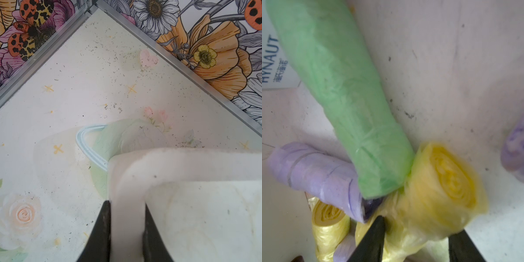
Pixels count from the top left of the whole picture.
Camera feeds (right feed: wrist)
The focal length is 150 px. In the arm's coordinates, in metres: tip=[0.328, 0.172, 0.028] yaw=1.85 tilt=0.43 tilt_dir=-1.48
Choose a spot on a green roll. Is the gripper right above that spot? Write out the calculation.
Green roll: pixel (345, 101)
Spot straight below the gripper: (416, 220)
Offset right in the image ~ -0.037 m
Offset up in the image ~ 0.070 m
Image right, in the arm's axes = (cos(yaw), sin(yaw)) = (cos(1.85), sin(1.85)) = (-0.276, 0.961)
Image up, in the arm's axes = (-sin(yaw), cos(yaw)) = (-0.961, -0.276)
Move = offset right * image right + offset up * image up = -0.037 * (-0.276, 0.961) + 0.070 * (-0.961, -0.276) = (-0.057, -0.055) m
Target = tip + move = (0.328, 0.172) + (-0.057, -0.055) = (0.271, 0.117) m
Length of the move = sqrt((-0.057)**2 + (-0.055)**2) = 0.079 m
Lined up (within 0.02 m)? 0.079 >= 0.02, so no
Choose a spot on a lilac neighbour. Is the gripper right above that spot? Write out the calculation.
Lilac neighbour: pixel (315, 169)
Spot straight below the gripper: (416, 220)
Offset right in the image ~ -0.092 m
Offset up in the image ~ 0.012 m
Image right, in the arm's axes = (cos(yaw), sin(yaw)) = (cos(1.85), sin(1.85)) = (-0.276, 0.961)
Image up, in the arm's axes = (-sin(yaw), cos(yaw)) = (-0.961, -0.276)
Move = offset right * image right + offset up * image up = -0.092 * (-0.276, 0.961) + 0.012 * (-0.961, -0.276) = (0.014, -0.092) m
Target = tip + move = (0.328, 0.172) + (0.014, -0.092) = (0.342, 0.080) m
Length of the move = sqrt(0.014**2 + (-0.092)**2) = 0.093 m
Lined up (within 0.02 m)? 0.093 >= 0.02, so no
